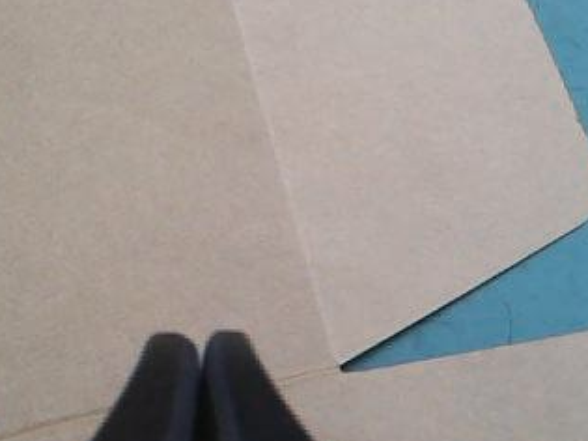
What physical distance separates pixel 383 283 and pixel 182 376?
0.174 metres

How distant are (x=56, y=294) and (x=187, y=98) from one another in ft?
0.252

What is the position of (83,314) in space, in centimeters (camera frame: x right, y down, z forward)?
(-6.0, 2.7, 25.9)

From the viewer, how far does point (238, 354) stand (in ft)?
0.369

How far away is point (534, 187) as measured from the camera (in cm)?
29.5

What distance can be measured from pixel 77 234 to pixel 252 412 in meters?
0.181

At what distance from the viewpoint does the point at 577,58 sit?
1.045 ft

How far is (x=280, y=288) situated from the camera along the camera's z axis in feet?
0.886

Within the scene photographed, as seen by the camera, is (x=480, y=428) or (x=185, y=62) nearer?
(x=480, y=428)

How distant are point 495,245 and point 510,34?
0.079 metres

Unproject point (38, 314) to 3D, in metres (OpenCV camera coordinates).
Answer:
(-0.072, 0.027, 0.257)

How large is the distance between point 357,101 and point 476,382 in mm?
94

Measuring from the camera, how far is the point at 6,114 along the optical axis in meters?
0.283

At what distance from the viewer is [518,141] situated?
30.1cm

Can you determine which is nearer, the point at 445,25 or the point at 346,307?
the point at 346,307

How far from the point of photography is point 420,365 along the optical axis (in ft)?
0.873

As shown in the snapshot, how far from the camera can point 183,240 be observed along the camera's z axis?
0.272 meters

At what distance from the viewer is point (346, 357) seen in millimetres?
264

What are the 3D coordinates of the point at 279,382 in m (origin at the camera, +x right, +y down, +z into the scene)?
(-0.004, 0.044, 0.259)

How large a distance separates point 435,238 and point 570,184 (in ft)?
0.156

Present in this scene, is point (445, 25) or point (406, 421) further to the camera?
point (445, 25)
